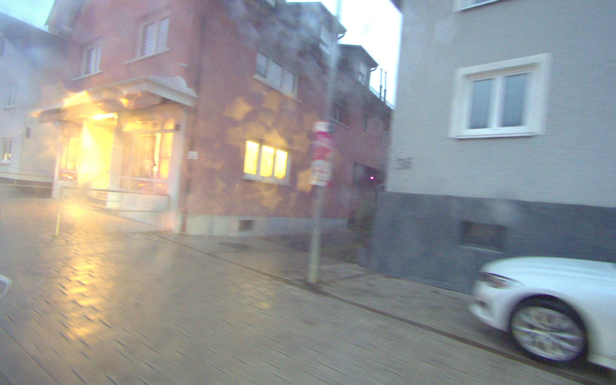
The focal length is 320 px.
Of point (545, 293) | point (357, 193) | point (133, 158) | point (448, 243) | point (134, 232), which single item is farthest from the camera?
point (357, 193)

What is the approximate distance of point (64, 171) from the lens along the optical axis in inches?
498

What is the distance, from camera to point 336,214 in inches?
606

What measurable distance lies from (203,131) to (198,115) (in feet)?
1.33

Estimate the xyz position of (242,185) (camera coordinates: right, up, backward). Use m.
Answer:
(-2.17, 0.48, -10.18)

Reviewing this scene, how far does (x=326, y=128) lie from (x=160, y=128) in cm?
576

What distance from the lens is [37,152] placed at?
15.8m

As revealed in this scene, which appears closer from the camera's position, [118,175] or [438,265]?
[438,265]

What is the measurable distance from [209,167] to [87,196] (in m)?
5.65

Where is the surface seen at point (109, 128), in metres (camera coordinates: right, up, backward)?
(-7.40, 2.60, -11.75)

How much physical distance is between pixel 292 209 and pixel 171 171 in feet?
16.9

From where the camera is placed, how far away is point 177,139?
8.41 m

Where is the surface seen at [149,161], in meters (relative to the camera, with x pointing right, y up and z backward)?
(-4.67, 1.12, -9.27)

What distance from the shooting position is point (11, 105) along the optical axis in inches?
642

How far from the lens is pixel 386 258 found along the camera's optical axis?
6.62 m

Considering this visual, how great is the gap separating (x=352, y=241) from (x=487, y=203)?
8.08m

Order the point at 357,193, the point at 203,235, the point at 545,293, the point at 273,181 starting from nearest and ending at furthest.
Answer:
the point at 545,293
the point at 203,235
the point at 273,181
the point at 357,193

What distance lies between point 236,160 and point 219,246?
260 cm

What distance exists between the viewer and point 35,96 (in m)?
15.7

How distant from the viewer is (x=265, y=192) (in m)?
11.1

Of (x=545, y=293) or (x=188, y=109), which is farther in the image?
(x=188, y=109)

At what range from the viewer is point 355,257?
31.1 ft

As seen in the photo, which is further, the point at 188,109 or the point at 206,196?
the point at 206,196
